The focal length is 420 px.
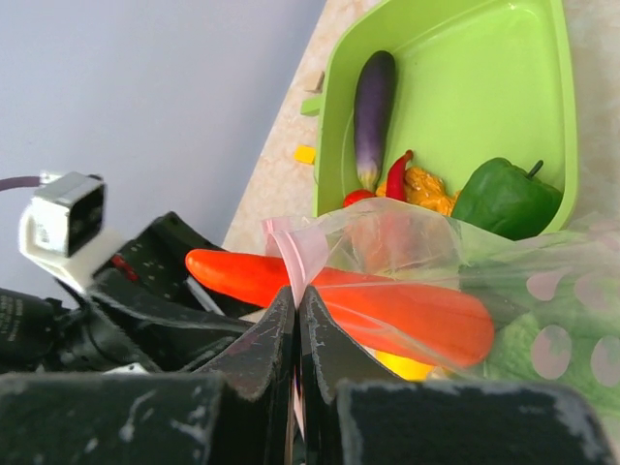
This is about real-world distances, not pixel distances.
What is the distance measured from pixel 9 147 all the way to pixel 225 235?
0.38 metres

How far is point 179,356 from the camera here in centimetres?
26.4

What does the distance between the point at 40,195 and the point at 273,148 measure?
20.75 inches

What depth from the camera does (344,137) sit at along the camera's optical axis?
0.56 meters

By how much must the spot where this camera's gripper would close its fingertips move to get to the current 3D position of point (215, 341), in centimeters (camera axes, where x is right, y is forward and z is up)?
(-5.4, 10.7, -4.5)

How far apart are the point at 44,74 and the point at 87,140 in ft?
0.34

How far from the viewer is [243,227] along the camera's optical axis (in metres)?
0.74

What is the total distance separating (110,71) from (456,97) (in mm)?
503

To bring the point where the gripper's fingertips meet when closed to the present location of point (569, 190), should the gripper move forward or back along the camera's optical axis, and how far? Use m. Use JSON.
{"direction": "forward", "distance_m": 0.164}

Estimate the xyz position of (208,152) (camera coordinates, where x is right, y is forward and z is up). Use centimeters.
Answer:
(-18.5, 76.9, 14.7)

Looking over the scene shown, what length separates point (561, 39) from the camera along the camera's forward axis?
348 millimetres

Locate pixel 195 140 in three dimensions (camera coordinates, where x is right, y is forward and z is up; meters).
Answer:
(-0.204, 0.747, 0.163)

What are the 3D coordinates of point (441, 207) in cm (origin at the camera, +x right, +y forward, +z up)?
(14.1, 45.1, 2.7)

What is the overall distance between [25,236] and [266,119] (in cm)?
61.2

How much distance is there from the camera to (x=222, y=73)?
2.431ft

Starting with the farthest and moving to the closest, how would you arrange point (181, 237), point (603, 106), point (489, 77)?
point (489, 77) > point (603, 106) > point (181, 237)

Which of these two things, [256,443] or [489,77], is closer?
[256,443]

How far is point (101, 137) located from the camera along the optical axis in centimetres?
65.2

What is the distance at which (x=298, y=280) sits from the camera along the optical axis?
0.14m

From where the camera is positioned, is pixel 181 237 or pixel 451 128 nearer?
pixel 181 237

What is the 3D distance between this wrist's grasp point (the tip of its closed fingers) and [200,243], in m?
0.18

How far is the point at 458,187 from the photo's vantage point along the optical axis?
0.46 meters

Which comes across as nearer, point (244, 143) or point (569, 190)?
point (569, 190)

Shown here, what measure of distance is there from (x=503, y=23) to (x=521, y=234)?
27.3cm

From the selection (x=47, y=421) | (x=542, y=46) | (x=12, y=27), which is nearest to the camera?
(x=47, y=421)

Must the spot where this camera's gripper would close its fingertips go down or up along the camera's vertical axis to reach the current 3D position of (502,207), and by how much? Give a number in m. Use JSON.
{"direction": "up", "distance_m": 0.043}

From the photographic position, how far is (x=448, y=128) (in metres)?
0.49
